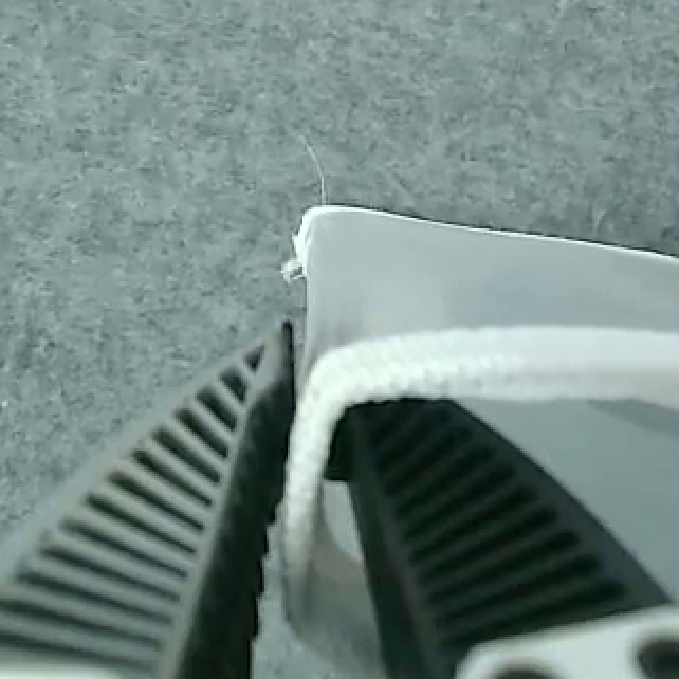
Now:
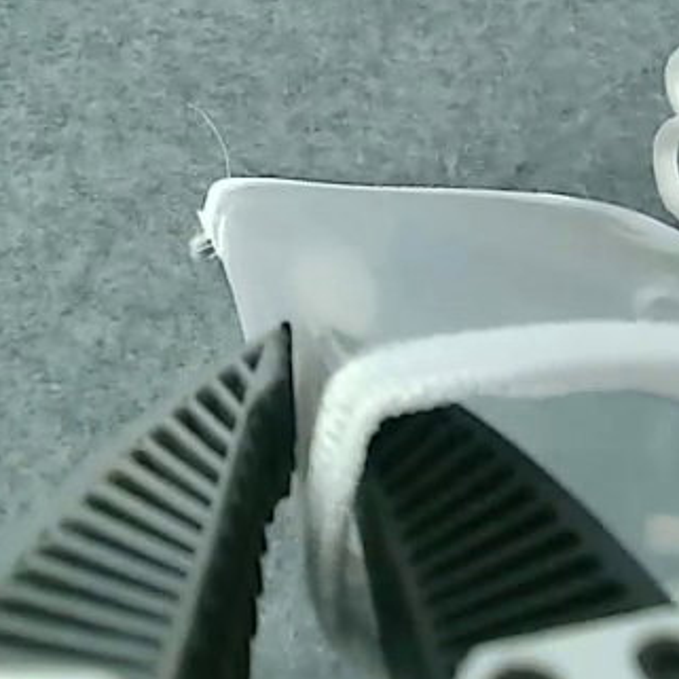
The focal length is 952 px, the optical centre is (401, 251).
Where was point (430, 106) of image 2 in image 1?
[586, 155]
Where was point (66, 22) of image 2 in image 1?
[248, 12]
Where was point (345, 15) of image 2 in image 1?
[517, 52]
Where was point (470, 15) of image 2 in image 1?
[638, 73]
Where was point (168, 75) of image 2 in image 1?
[337, 80]
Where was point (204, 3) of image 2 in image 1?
[382, 16]
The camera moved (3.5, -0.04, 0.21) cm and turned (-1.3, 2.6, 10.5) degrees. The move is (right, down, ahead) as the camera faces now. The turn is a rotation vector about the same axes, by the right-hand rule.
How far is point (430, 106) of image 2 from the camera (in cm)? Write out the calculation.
In image 1: (586, 155)
Lens distortion: small
With the camera's turn undone = (586, 155) rotated by (1.3, -2.6, -10.5) degrees = (520, 106)
Parallax in x = 520 − 430 = 90 px
Pixels from centre = 520 − 401 = 119 px
Depth = (focal length × move right − pixels from centre × move ahead) / parallax = (952 × 3.5 − 119 × 0.21) / 90 = (3332 − 24.99) / 90 = 3307.01 / 90 = 36.7 cm
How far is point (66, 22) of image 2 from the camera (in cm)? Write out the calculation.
In image 1: (248, 12)
Lens distortion: small
With the camera's turn undone = (248, 12) rotated by (1.3, -2.6, -10.5) degrees = (159, 23)
Parallax in x = 159 − 66 = 93 px
Pixels from centre = 159 − 401 = -242 px
Depth = (focal length × move right − pixels from centre × move ahead) / parallax = (952 × 3.5 − (-242) × 0.21) / 93 = (3332 − (-50.82)) / 93 = 3382.82 / 93 = 36.4 cm
